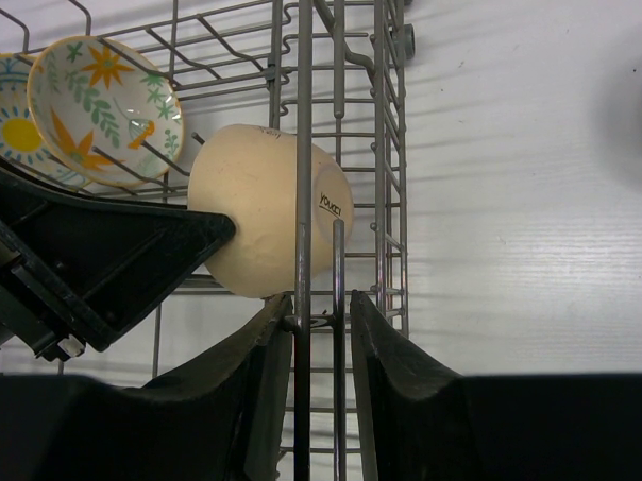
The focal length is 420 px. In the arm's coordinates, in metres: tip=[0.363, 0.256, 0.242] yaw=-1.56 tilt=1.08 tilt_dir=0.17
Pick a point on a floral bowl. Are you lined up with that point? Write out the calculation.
Floral bowl: pixel (93, 100)
Where the gripper would land if lowered vertically: (322, 301)
Error right in the image ~ -0.253 m
Error up in the image ~ 0.187 m
Image right, in the arm's axes = (cos(yaw), sin(yaw)) = (cos(-1.56), sin(-1.56)) = (0.011, -1.000)
Image up, in the arm's axes = (-sin(yaw), cos(yaw)) = (1.000, 0.011)
Move = error right * image right + error up * image up = -0.253 * (0.011, -1.000) + 0.187 * (1.000, 0.011) = (0.184, 0.255) m
New position = tip + move = (0.363, 0.256) + (0.184, 0.255) = (0.547, 0.511) m
Distance to move = sqrt(0.184**2 + 0.255**2) = 0.314 m
Lined up (within 0.02 m)? 0.314 >= 0.02, so no
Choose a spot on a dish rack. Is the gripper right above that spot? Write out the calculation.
Dish rack: pixel (213, 61)
Where the gripper would land if lowered vertically: (322, 301)
Error right in the image ~ -0.178 m
Error up in the image ~ 0.252 m
Image right, in the arm's axes = (cos(yaw), sin(yaw)) = (cos(-1.56), sin(-1.56)) = (0.011, -1.000)
Image up, in the arm's axes = (-sin(yaw), cos(yaw)) = (1.000, 0.011)
Move = error right * image right + error up * image up = -0.178 * (0.011, -1.000) + 0.252 * (1.000, 0.011) = (0.250, 0.181) m
New position = tip + move = (0.363, 0.256) + (0.250, 0.181) = (0.613, 0.437) m
Distance to move = sqrt(0.250**2 + 0.181**2) = 0.309 m
Lined up (within 0.02 m)? 0.309 >= 0.02, so no
